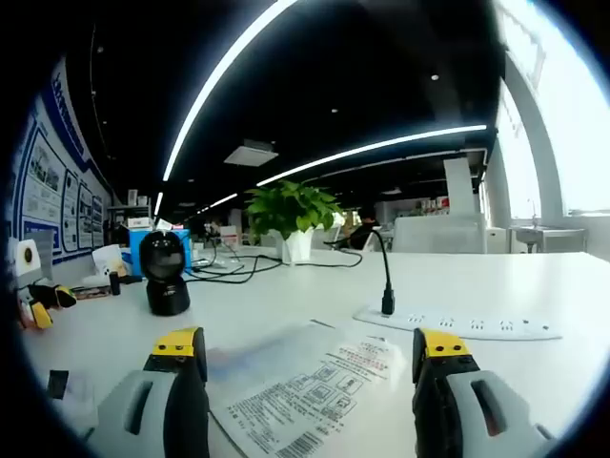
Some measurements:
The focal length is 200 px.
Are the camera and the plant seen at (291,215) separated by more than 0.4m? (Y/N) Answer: Y
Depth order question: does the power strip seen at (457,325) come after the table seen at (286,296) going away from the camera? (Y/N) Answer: N
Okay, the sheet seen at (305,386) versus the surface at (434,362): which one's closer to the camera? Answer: the surface at (434,362)
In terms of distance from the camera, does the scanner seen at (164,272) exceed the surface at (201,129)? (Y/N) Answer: N
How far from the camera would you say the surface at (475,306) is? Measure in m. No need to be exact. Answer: 0.21m
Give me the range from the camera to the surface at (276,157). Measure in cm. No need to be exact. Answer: 432cm
